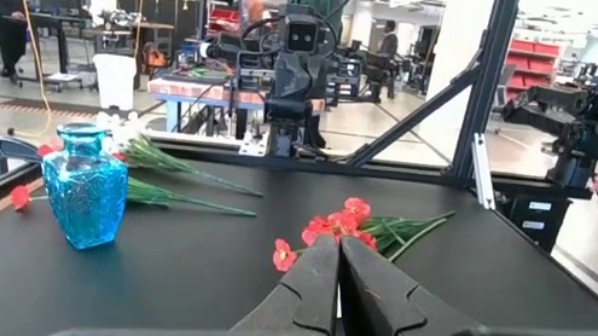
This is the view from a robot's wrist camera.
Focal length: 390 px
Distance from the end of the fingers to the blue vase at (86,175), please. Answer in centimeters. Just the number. 37.3
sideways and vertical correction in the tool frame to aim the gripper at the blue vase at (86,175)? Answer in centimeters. left by 23.5, down by 7.0
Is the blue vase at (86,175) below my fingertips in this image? no
